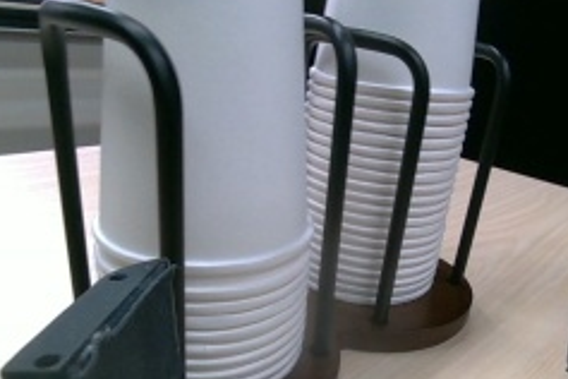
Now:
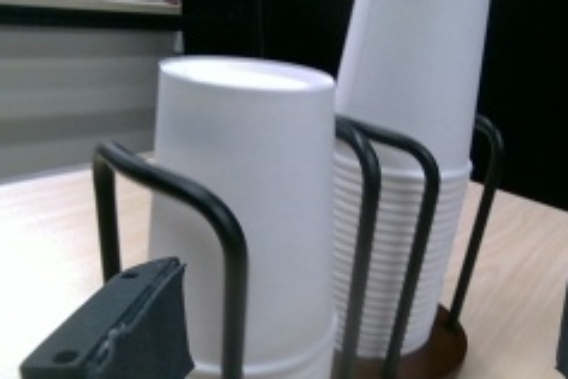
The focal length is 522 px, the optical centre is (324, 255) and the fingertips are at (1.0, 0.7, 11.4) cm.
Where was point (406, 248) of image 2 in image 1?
[397, 175]
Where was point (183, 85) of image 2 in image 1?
out of view
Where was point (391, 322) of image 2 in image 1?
[380, 262]
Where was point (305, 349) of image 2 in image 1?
[270, 249]
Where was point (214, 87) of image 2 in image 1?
out of view
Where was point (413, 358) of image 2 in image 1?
[408, 307]
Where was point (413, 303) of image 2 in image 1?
[403, 240]
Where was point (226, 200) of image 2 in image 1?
[166, 47]
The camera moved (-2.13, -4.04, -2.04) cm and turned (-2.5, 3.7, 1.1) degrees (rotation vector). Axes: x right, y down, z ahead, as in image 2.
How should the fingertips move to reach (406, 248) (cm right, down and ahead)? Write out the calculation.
In image 1: (397, 175)
Lens distortion: small
Corrected for the turn = (397, 175) rotated by (2.5, -3.7, -1.1) degrees = (362, 151)
Disparity in y = 151 − 248 = -97 px
Pixels from centre = 151 − 255 = -104 px
Depth = (focal length × move down − pixels from centre × move ahead) ÷ disparity = (522 × (-4.04) − (-104) × (-2.04)) ÷ (-97) = (-2108.88 − 212.16) ÷ (-97) = -2321.04 ÷ (-97) = 23.9 cm
Right of the camera = (x − centre x) × depth ÷ focal length = (406 − 324) × 23.9 ÷ 522 = 3.8 cm
Down from the camera = (y − centre y) × depth ÷ focal length = (248 − 255) × 23.9 ÷ 522 = -0.3 cm
From the fingertips = (right, down, depth) − fingertips = (3.8, -0.3, 23.9) − (1.0, 0.7, 11.4) = (2.8, -1.0, 12.5) cm
Would closing now pinch that exact spot? no
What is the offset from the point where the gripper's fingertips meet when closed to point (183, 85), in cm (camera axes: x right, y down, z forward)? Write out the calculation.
In image 1: out of view, so can't triangulate
Estimated depth ≈ 14.3 cm
Right of the camera = (x − centre x) × depth ÷ focal length = (183 − 324) × 14.3 ÷ 522 = -3.9 cm
Down from the camera = (y − centre y) × depth ÷ focal length = (85 − 255) × 14.3 ÷ 522 = -4.7 cm
From the fingertips = (right, down, depth) − fingertips = (-3.9, -4.7, 14.3) − (1.0, 0.7, 11.4) = (-4.9, -5.4, 2.9) cm
Would closing now pinch that exact spot? no
